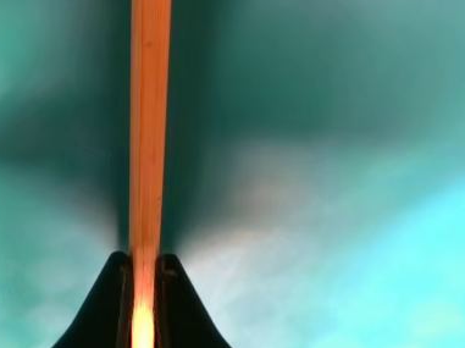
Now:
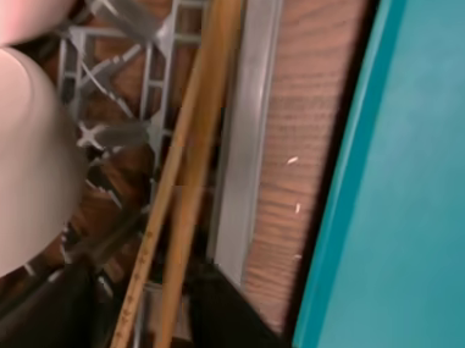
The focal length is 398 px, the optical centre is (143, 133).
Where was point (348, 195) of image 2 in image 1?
out of view
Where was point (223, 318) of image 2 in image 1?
on the gripper
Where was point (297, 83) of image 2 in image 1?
out of view
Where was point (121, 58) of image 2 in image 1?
out of view
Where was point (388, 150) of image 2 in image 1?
out of view
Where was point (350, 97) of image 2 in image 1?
out of view
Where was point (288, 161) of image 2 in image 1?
out of view
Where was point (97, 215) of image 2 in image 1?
out of view
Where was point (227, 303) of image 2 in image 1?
on the gripper
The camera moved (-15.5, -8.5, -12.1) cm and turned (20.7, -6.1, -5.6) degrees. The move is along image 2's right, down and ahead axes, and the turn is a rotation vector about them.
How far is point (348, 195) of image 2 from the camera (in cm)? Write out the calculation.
Match in image 1: out of view, so can't triangulate
Depth by eye ≈ 20.9 cm
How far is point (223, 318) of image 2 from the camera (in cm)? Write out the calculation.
Match in image 1: it moves with the camera, so can't triangulate
Depth by eye ≈ 6.4 cm
